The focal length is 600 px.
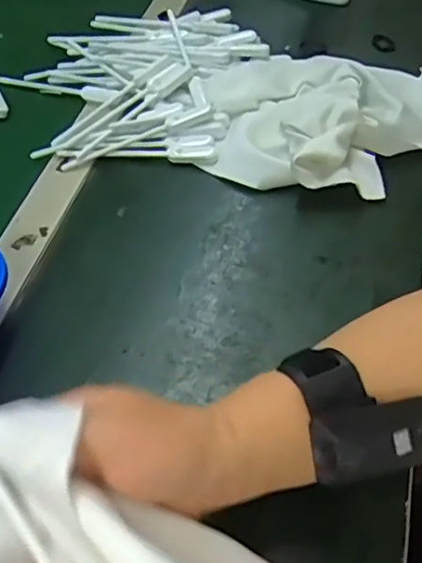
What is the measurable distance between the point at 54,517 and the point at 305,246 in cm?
29.2

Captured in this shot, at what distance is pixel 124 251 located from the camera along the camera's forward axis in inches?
18.96

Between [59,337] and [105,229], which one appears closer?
[59,337]

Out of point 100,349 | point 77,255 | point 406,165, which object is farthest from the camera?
point 406,165

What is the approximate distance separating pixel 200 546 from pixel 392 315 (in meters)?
0.176

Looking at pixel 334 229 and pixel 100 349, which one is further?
pixel 334 229

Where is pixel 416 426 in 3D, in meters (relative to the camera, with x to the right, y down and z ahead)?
(0.103, 0.073, 0.293)

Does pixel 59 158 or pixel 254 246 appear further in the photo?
pixel 59 158

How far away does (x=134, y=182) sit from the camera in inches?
21.10

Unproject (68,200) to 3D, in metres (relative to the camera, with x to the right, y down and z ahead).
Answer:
(-0.121, -0.069, 0.522)

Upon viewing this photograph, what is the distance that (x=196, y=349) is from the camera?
42.5 cm

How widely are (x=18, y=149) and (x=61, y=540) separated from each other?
1.353 feet

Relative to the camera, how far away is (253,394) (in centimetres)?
31.5

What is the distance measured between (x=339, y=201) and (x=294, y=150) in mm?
67

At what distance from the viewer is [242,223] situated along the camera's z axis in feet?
1.638

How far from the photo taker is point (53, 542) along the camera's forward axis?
262 millimetres

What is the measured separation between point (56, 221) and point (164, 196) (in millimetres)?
93

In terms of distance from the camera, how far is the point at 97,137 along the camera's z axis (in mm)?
559

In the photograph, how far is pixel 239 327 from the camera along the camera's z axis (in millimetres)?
433

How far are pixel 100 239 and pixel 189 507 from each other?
253 millimetres

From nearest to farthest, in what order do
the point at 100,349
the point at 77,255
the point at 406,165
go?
1. the point at 100,349
2. the point at 77,255
3. the point at 406,165

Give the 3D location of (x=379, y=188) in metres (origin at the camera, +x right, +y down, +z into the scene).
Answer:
(0.144, -0.080, 0.503)

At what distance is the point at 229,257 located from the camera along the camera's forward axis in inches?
18.71
